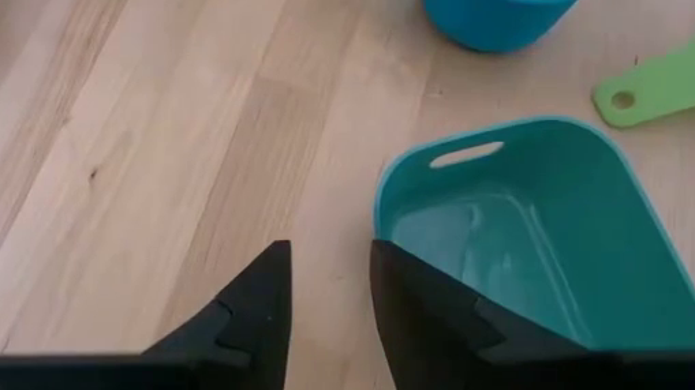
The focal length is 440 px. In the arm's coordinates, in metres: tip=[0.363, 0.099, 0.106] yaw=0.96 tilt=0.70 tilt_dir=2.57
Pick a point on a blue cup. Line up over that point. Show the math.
Blue cup: pixel (490, 19)
Spot straight below the gripper: (324, 305)
Offset right in the image ≈ 0.087 m
Offset up in the image ≈ 0.141 m
Image right, in the arm's axes = (cos(yaw), sin(yaw)) = (cos(0.96), sin(0.96)) = (0.574, 0.819)
Image up, in the arm's axes = (-sin(yaw), cos(yaw)) = (-0.819, 0.574)
Move = offset right × image right + offset up × image up = 0.087 × (0.574, 0.819) + 0.141 × (-0.819, 0.574) = (-0.066, 0.152) m
Goal = tip + move = (0.363, 0.099) + (-0.066, 0.152) = (0.297, 0.251) m
Length of the move = √((-0.066)² + 0.152²) = 0.166 m
Lined up to begin with (within 0.02 m)? 0.166 ≥ 0.02, so no
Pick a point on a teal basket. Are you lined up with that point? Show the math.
Teal basket: pixel (527, 217)
Spot straight below the gripper: (324, 305)
Offset right in the image ≈ 0.103 m
Offset up in the image ≈ 0.044 m
Image right, in the arm's axes = (cos(yaw), sin(yaw)) = (cos(0.96), sin(0.96)) = (0.574, 0.819)
Image up, in the arm's axes = (-sin(yaw), cos(yaw)) = (-0.819, 0.574)
Move = offset right × image right + offset up × image up = 0.103 × (0.574, 0.819) + 0.044 × (-0.819, 0.574) = (0.023, 0.110) m
Goal = tip + move = (0.363, 0.099) + (0.023, 0.110) = (0.386, 0.209) m
Length of the move = √(0.023² + 0.110²) = 0.112 m
Lined up (within 0.02 m)? 0.112 ≥ 0.02, so no
